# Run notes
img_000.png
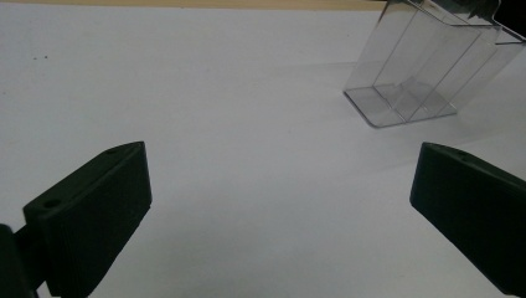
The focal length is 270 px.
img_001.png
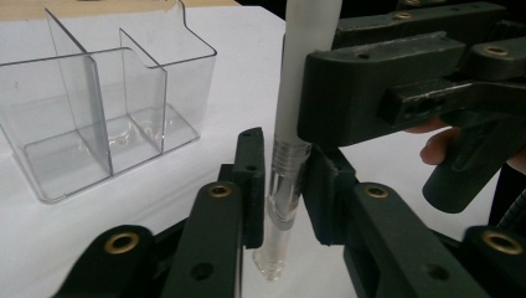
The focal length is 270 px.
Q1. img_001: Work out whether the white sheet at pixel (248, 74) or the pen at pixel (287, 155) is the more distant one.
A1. The white sheet.

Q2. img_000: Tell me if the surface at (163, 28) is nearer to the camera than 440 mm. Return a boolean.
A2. True

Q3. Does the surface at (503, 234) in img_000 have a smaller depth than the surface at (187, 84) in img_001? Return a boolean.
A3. True

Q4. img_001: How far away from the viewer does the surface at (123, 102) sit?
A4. About 162 mm.

